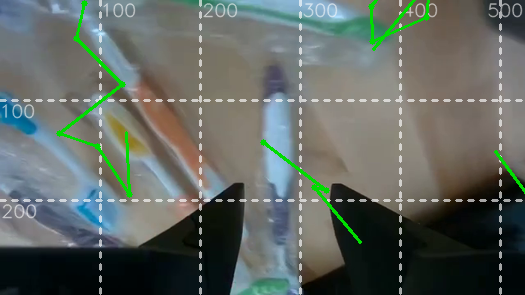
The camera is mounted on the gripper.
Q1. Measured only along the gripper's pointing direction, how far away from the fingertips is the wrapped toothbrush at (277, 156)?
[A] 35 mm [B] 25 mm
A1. A

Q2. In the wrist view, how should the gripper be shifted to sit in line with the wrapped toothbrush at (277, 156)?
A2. left: 3 mm, up: 3 mm

